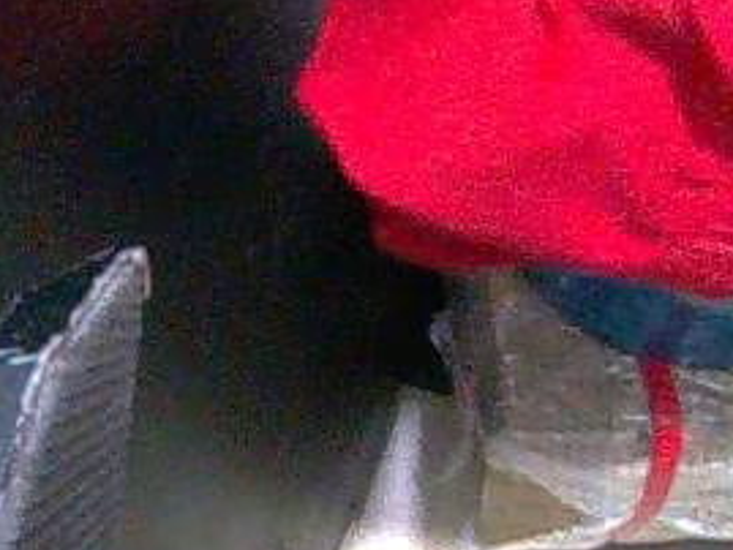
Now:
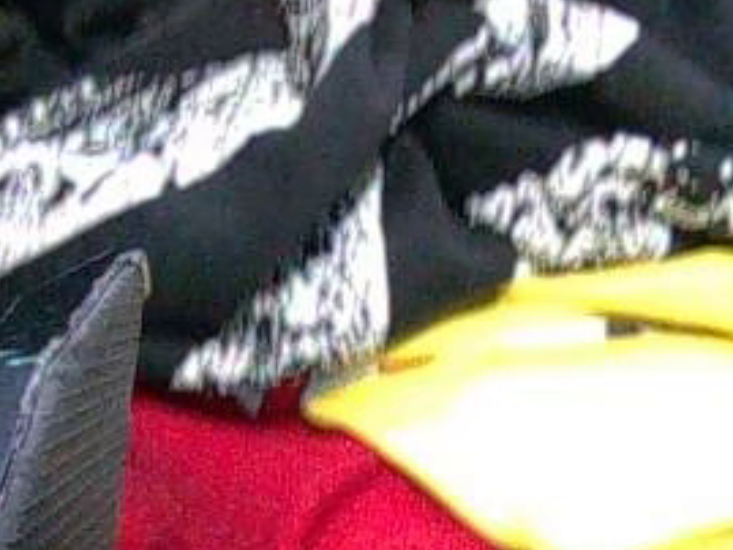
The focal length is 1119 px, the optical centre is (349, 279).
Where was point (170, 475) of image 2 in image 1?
out of view
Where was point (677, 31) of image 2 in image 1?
out of view
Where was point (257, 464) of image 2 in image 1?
out of view
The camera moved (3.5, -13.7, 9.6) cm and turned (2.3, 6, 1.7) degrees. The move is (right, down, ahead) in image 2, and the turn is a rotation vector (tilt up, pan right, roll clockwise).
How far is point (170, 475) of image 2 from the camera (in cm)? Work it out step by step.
Same point in image 1: out of view, so can't triangulate
Depth by eye: about 24.2 cm
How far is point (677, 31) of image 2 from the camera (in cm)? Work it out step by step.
Same point in image 1: out of view, so can't triangulate
Depth by eye: about 22.0 cm
